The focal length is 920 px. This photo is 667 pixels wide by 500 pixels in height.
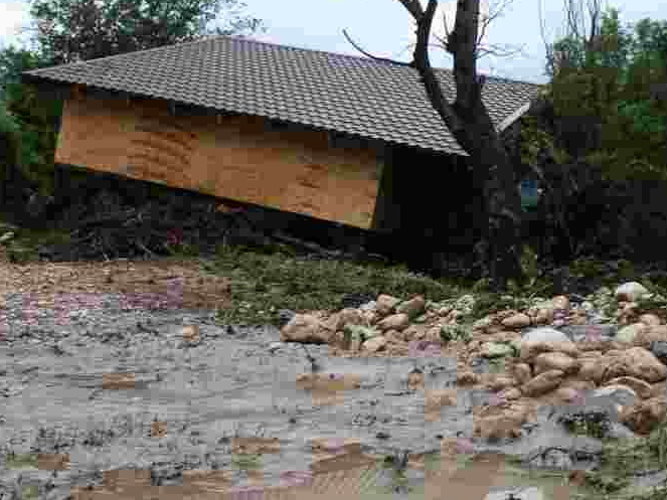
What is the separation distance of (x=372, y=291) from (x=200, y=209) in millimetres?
5043

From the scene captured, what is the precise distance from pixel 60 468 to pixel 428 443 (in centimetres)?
197

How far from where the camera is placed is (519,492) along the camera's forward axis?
14.2 ft

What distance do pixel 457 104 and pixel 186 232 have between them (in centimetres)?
462

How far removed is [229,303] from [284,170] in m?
5.67

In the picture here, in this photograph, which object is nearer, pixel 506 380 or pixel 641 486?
pixel 641 486

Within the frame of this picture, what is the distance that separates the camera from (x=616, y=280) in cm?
947

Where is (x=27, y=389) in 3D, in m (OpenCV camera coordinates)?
(-2.14, 0.98, 6.42)

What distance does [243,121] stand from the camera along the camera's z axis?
15118 millimetres

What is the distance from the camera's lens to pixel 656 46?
2576cm

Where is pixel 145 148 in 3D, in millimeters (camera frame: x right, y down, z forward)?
(-3199, -1727, 15689)

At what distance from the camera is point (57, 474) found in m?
4.66

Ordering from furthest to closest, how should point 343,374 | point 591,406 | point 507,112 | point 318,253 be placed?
point 507,112 → point 318,253 → point 343,374 → point 591,406

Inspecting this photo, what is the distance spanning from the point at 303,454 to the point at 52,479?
1316mm

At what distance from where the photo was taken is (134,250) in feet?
42.0

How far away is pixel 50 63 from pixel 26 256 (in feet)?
56.5

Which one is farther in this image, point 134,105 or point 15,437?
point 134,105

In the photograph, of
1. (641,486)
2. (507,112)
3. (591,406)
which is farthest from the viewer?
(507,112)

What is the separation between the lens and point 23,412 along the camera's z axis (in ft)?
19.2

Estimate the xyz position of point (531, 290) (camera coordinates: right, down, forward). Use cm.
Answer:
(192, 39, 894)

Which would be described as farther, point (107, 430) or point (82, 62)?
point (82, 62)

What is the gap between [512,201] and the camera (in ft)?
36.0

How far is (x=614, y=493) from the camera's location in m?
4.15
